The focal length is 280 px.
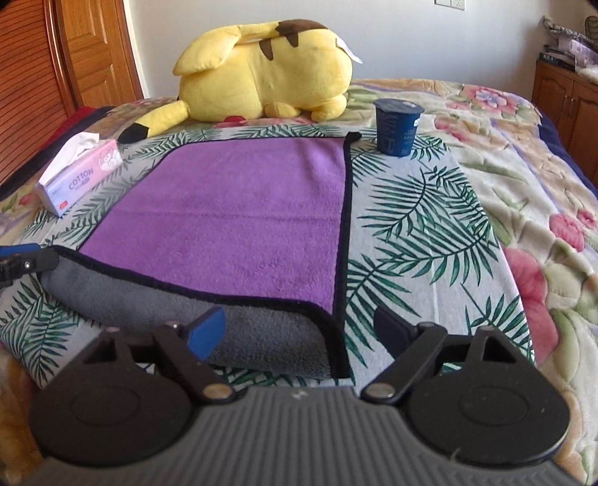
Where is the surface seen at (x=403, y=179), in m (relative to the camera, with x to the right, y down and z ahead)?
(0.117, -0.075, 0.295)

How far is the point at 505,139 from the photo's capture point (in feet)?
1.42

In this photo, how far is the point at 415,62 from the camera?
3.747 feet

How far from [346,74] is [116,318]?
533 millimetres

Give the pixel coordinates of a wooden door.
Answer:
[74, 67]

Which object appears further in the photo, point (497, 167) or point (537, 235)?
point (497, 167)

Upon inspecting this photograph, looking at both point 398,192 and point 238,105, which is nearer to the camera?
point 398,192

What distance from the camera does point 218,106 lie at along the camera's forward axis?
19.44 inches

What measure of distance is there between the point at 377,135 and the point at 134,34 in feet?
6.31

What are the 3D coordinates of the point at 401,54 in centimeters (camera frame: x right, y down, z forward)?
(53.4, -100.5, 113.1)

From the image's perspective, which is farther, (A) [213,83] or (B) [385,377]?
(A) [213,83]

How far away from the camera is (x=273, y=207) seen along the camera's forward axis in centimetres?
26.1

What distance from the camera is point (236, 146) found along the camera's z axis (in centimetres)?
37.8

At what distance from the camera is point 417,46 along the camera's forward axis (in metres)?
1.08

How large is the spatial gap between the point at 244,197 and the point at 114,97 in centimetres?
170.0

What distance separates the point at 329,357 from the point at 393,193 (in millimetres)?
198

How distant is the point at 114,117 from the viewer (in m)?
0.65

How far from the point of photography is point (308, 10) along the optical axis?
1.05 m
